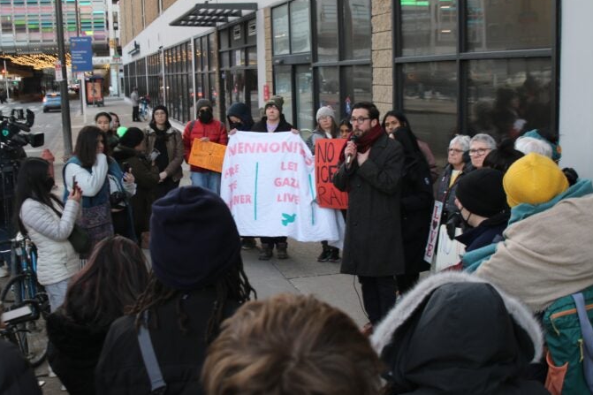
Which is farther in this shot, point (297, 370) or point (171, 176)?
point (171, 176)

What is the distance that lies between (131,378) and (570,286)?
177 centimetres

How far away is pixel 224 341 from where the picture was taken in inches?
59.9

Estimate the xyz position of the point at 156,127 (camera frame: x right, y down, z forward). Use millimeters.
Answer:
(-1885, -942, 9685)

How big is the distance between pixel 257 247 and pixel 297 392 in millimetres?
8262

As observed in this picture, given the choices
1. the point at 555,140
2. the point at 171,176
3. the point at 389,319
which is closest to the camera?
the point at 389,319

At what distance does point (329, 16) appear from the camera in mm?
12243

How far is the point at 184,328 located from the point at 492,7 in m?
6.31

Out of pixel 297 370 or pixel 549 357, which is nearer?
pixel 297 370

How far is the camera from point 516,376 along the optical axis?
2.16 m

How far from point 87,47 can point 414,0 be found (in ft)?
59.8

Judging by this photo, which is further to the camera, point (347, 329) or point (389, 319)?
point (389, 319)

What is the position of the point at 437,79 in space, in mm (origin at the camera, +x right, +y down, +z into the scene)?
(1718, -1440, 8798)

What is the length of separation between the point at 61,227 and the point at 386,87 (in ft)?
18.9

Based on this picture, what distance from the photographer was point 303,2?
13.6 metres

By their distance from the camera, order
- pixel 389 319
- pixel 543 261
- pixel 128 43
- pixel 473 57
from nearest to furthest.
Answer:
pixel 389 319, pixel 543 261, pixel 473 57, pixel 128 43

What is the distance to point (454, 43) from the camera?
27.5ft

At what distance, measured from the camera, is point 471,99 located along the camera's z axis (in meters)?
8.12

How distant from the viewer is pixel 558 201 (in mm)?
3246

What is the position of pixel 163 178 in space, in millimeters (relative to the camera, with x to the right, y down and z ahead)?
(-1728, -242, 9358)

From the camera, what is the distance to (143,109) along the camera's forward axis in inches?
1583

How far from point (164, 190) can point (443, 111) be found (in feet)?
12.2

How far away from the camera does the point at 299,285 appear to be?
7819 millimetres
